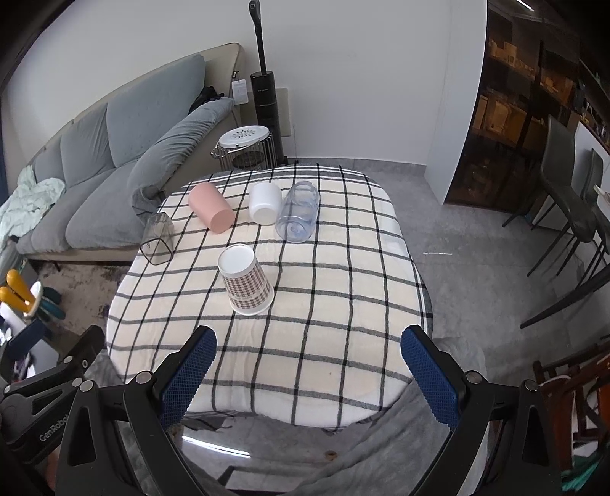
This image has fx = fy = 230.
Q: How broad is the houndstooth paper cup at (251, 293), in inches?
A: 2.2 inches
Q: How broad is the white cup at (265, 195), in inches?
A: 2.5 inches
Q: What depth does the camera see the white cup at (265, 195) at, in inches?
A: 17.0 inches
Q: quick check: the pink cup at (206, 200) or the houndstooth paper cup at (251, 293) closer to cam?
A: the houndstooth paper cup
